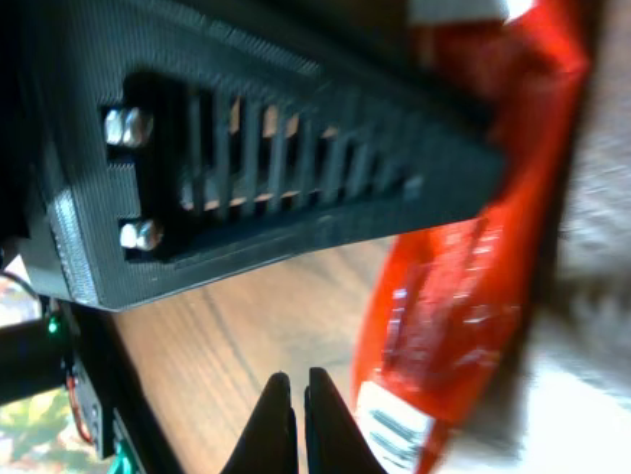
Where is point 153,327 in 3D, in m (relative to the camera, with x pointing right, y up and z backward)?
(-0.103, -0.057, -0.290)

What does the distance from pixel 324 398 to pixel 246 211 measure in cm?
3.6

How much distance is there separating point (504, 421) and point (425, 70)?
0.078 metres

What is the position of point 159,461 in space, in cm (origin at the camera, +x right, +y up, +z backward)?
(-10.3, -14.8, -30.2)

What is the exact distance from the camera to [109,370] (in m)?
0.352

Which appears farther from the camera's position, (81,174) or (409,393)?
(409,393)

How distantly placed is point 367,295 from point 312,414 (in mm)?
65

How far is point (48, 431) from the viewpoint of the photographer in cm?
123.1

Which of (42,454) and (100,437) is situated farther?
(42,454)

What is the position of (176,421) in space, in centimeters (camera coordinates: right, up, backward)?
(-8.6, -11.4, -28.4)

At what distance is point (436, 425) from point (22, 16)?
0.107m

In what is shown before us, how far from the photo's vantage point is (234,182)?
0.083 m

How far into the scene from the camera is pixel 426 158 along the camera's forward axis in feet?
0.261

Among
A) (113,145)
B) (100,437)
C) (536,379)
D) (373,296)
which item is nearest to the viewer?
(113,145)

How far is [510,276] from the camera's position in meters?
0.096

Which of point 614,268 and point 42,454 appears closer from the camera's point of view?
point 614,268

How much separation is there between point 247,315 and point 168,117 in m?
0.130

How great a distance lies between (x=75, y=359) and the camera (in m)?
0.368

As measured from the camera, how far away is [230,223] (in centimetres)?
8.7

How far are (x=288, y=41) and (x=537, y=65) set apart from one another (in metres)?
0.048

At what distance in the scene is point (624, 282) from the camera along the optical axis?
0.084 metres

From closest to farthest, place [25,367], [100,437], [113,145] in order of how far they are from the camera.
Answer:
1. [113,145]
2. [100,437]
3. [25,367]

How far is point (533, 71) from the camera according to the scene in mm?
87
